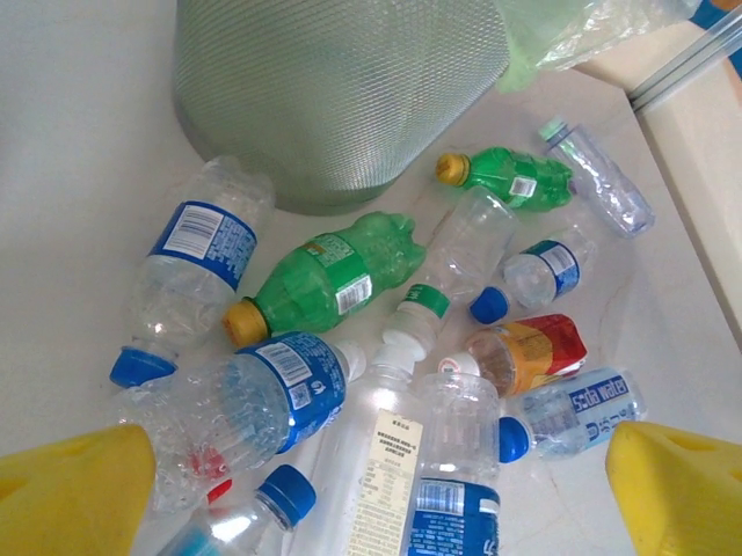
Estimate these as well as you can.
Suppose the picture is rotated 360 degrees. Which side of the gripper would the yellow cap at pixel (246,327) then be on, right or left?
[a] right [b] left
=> [b] left
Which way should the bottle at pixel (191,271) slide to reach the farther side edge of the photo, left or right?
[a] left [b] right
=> [b] right
